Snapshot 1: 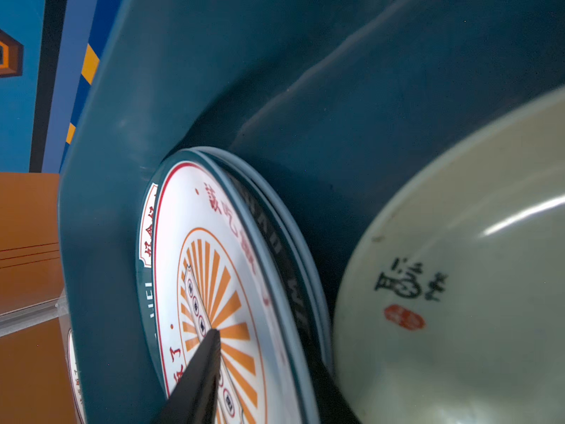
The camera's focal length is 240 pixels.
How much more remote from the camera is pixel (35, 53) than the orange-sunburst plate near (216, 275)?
2.2 cm

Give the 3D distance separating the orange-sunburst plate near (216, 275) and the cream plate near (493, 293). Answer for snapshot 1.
10.9 cm

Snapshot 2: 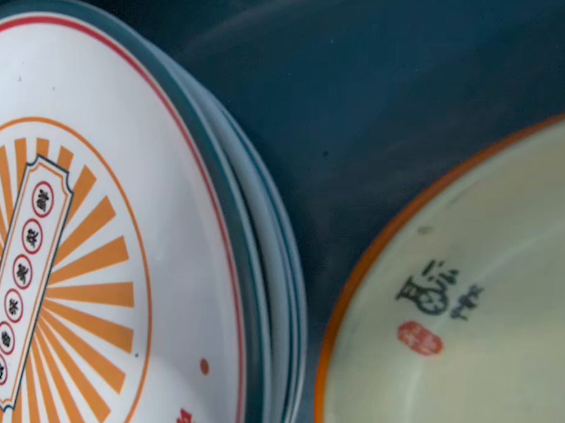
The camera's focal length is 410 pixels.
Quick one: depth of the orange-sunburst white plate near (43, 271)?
12.5 cm

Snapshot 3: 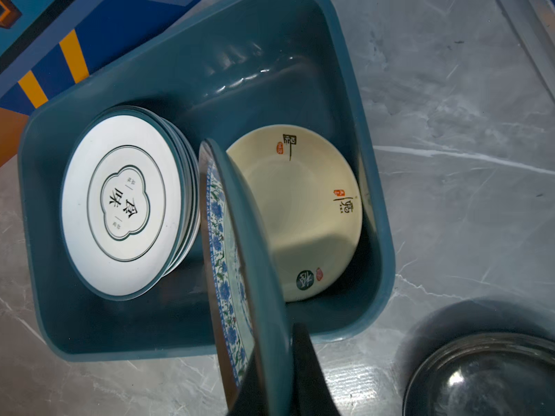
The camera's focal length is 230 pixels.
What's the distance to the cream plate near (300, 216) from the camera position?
22.3 cm

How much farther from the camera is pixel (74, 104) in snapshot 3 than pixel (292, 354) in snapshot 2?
13.5 cm

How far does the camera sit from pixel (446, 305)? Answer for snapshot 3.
19.9 cm

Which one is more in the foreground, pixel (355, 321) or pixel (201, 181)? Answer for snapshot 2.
pixel (201, 181)

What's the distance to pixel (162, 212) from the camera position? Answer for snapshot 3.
23.8 cm

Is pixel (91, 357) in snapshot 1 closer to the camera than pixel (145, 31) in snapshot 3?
yes

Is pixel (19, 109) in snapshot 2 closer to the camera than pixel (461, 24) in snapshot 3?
yes

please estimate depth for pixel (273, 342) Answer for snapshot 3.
6.8 cm

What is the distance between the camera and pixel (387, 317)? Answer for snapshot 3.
21.4 cm

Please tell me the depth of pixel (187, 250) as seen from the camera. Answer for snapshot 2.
10.0 cm

